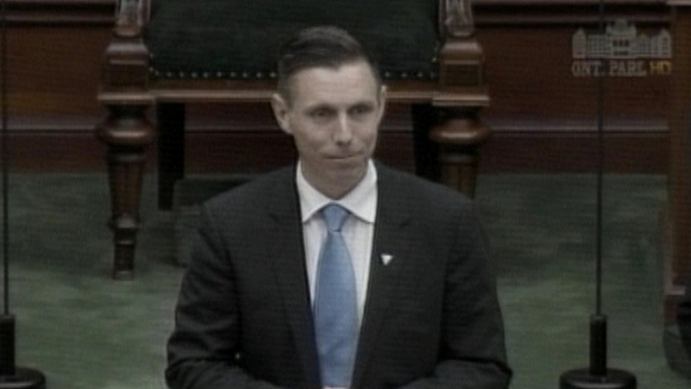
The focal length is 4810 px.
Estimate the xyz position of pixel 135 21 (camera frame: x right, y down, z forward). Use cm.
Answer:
(-61, -50, 1391)

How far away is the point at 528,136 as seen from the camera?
1675cm

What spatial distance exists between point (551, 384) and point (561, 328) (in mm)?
955

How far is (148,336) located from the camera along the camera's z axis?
43.1 ft

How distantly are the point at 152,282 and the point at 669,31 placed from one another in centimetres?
298

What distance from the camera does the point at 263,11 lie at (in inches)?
549

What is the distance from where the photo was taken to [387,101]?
14.4m

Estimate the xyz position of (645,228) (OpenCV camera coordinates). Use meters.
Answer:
(0.96, 0.11, 15.31)

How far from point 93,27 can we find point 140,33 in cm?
288

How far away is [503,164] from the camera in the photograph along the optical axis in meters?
16.7

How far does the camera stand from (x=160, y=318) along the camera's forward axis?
44.3 feet

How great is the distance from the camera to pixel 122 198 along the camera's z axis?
46.2 feet

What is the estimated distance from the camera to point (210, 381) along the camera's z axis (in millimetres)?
8312

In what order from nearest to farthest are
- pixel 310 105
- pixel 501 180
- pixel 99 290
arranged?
1. pixel 310 105
2. pixel 99 290
3. pixel 501 180

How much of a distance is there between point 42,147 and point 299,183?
27.5 feet

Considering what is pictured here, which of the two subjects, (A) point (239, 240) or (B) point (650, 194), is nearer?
(A) point (239, 240)

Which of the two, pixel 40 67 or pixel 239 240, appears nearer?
pixel 239 240

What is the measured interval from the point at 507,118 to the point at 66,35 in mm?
1560

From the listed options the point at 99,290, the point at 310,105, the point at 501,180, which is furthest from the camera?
the point at 501,180

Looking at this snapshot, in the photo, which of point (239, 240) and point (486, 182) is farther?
point (486, 182)

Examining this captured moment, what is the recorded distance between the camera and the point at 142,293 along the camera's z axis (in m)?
14.0

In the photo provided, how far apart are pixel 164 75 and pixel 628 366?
1.92 meters

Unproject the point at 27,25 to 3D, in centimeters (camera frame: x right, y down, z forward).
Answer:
(-110, -59, 1667)
